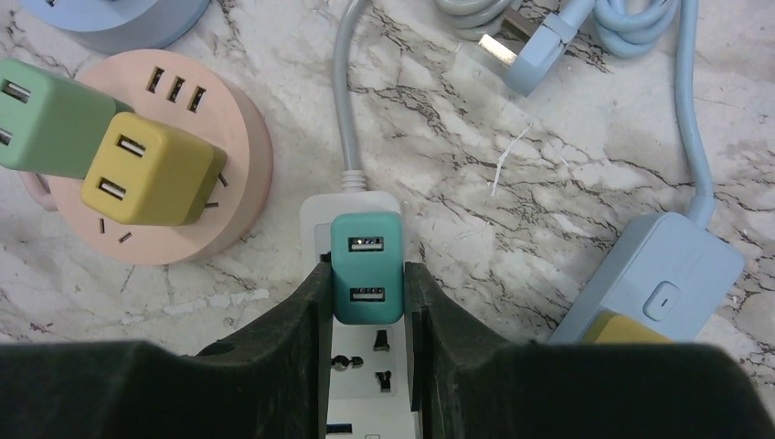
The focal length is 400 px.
Which way in the image should the white power strip located at 369,412 be dragged so it ends up nearer the yellow plug located at 157,166, right or left?
a. right
b. left
b
Which side of the teal plug located at 366,233 is the yellow plug located at 157,166 not on, left or right?
a. right
b. left
a
